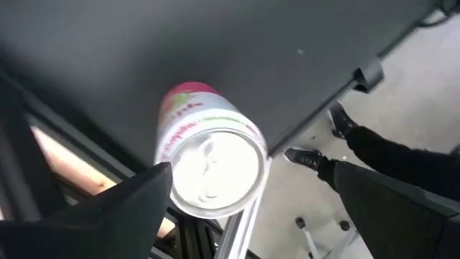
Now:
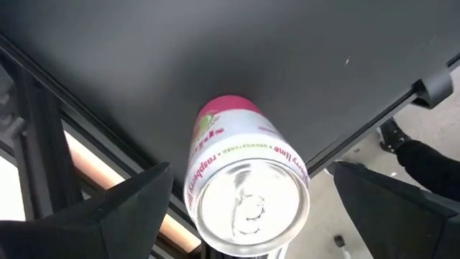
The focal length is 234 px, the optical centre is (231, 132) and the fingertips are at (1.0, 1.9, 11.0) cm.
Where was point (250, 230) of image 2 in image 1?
[215, 194]
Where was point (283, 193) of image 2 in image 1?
[245, 160]
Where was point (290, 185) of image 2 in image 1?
[250, 153]
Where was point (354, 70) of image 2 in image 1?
[303, 60]
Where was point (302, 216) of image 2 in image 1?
[261, 181]
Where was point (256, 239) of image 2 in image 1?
[220, 204]
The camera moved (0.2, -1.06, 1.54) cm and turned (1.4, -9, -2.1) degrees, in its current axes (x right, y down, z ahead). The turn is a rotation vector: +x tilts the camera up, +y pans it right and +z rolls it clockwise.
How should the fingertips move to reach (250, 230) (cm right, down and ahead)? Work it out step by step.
Match in image 1: (215, 194)
Lens distortion: small
Corrected for the turn = (215, 194) rotated by (-1.4, 9, 2.1) degrees = (249, 200)
Disparity in y = 200 − 230 = -30 px
Pixels from centre = 200 − 132 = 68 px
Depth = (focal length × move down − pixels from centre × move ahead) ÷ disparity = (234 × (-1.06) − 68 × 1.54) ÷ (-30) = (-248.04 − 104.72) ÷ (-30) = -352.76 ÷ (-30) = 11.8 cm
Right of the camera = (x − centre x) × depth ÷ focal length = (250 − 231) × 11.8 ÷ 234 = 1.0 cm
Down from the camera = (y − centre y) × depth ÷ focal length = (230 − 132) × 11.8 ÷ 234 = 4.9 cm
Offset = (right, down, depth) − fingertips = (1.0, 4.9, 11.8) − (1.0, 1.9, 11.0) = (0.0, 3.0, 0.8) cm
Would the fingertips close on that exact spot? no
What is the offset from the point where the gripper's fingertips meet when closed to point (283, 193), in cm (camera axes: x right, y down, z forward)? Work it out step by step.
Match in image 1: (245, 160)
Lens distortion: small
Corrected for the turn = (245, 160) rotated by (-1.4, 9, 2.1) degrees = (281, 168)
Disparity in y = 168 − 193 = -25 px
Pixels from centre = 168 − 132 = 36 px
Depth = (focal length × move down − pixels from centre × move ahead) ÷ disparity = (234 × (-1.06) − 36 × 1.54) ÷ (-25) = (-248.04 − 55.44) ÷ (-25) = -303.48 ÷ (-25) = 12.1 cm
Right of the camera = (x − centre x) × depth ÷ focal length = (283 − 231) × 12.1 ÷ 234 = 2.7 cm
Down from the camera = (y − centre y) × depth ÷ focal length = (193 − 132) × 12.1 ÷ 234 = 3.2 cm
Offset = (right, down, depth) − fingertips = (2.7, 3.2, 12.1) − (1.0, 1.9, 11.0) = (1.7, 1.3, 1.1) cm
Would the fingertips close on that exact spot? maybe
